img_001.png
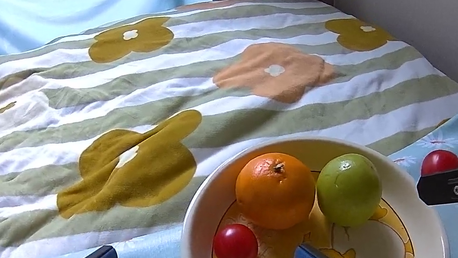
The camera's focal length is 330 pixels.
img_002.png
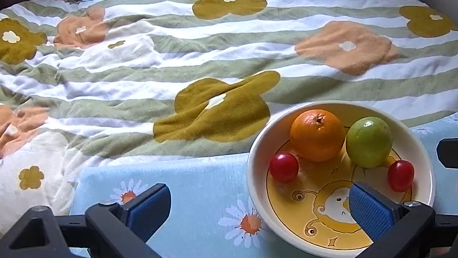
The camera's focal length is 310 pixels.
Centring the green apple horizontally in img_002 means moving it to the left.
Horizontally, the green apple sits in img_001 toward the right.
